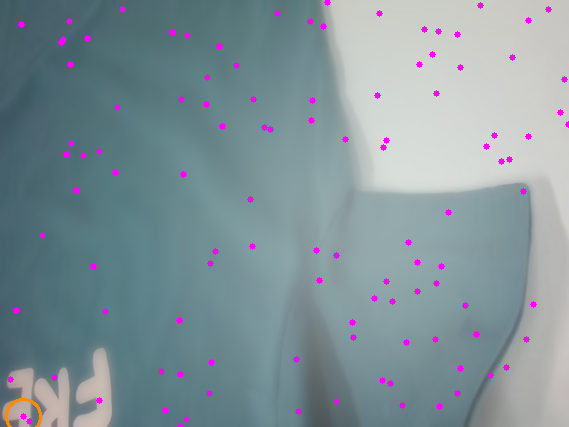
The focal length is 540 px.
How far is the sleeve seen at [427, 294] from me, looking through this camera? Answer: About 22.5 cm
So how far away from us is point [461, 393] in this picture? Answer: About 20.6 cm
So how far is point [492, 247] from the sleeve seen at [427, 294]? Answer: About 3.2 cm
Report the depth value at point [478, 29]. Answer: About 25.0 cm
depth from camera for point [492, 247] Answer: About 21.4 cm
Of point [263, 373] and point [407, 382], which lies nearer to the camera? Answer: Point [407, 382]
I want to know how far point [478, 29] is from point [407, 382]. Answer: About 16.1 cm
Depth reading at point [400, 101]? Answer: About 26.3 cm
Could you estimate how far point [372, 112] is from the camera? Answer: About 27.0 cm
